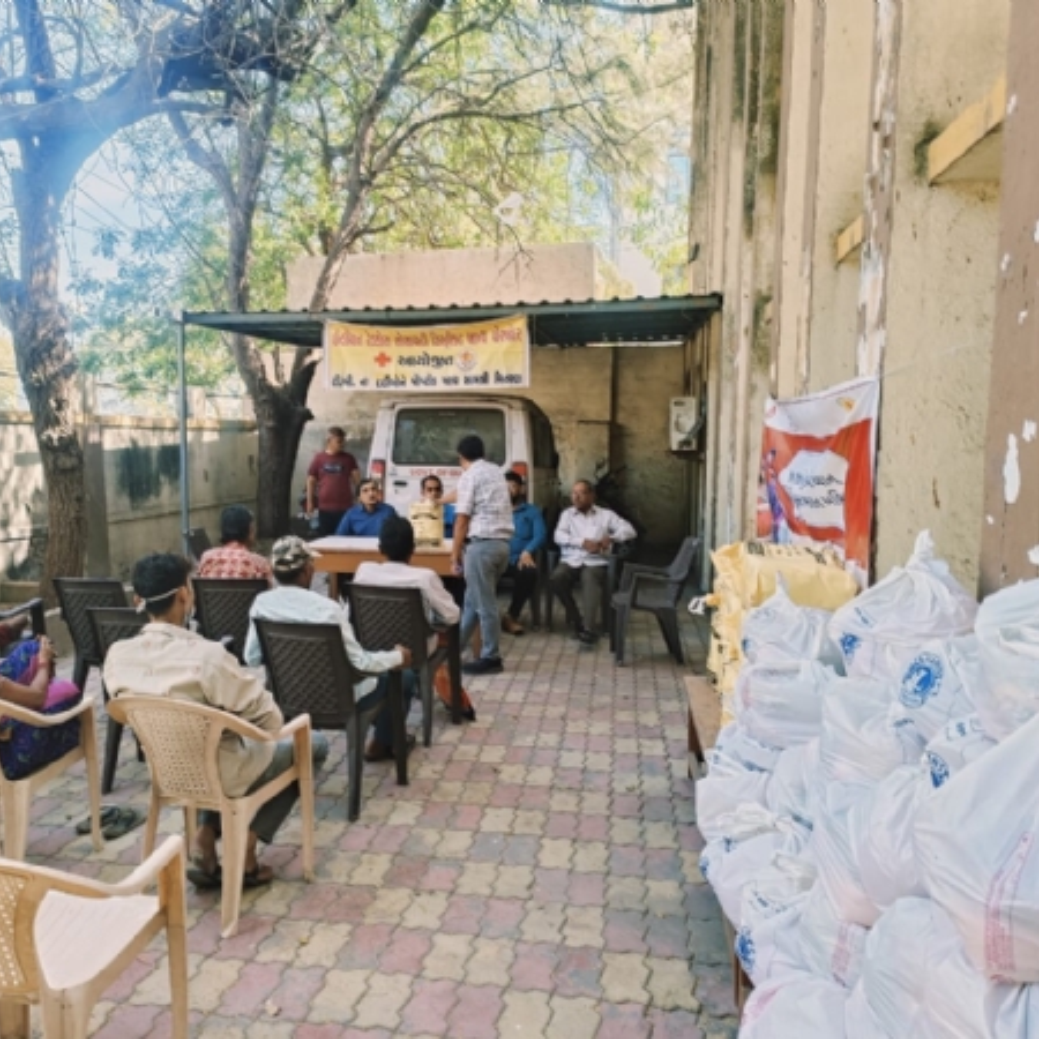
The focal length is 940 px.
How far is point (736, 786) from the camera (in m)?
2.663
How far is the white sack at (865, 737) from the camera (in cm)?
195.5
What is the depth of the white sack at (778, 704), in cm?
254.3
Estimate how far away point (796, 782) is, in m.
2.309
